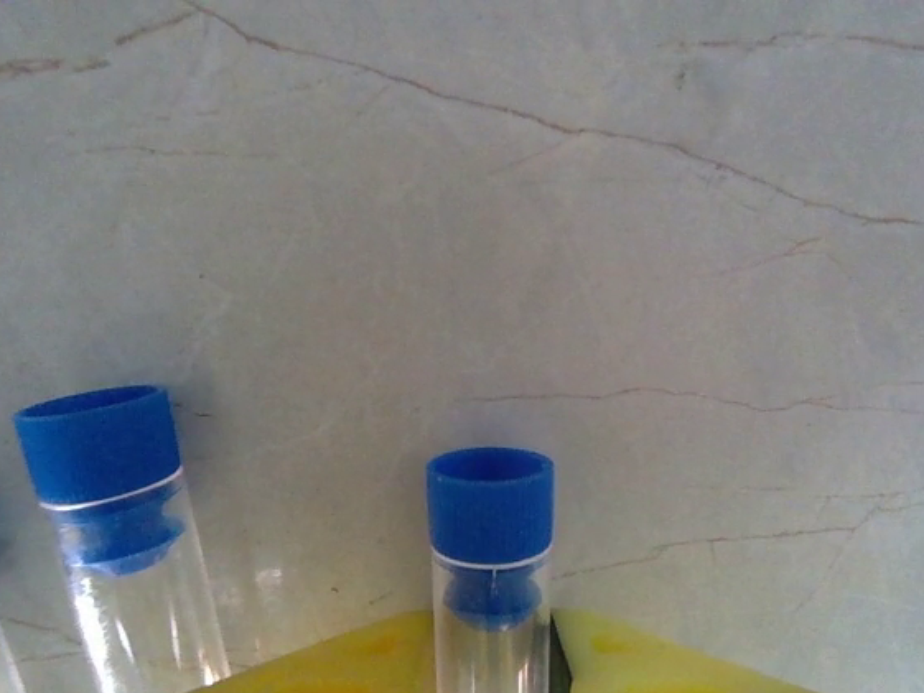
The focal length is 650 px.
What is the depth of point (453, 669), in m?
0.09
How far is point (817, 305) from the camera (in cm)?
8.5
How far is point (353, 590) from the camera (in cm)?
9.0
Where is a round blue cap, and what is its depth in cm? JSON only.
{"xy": [96, 445], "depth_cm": 7.1}
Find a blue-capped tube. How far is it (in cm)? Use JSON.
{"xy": [491, 497], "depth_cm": 7.5}
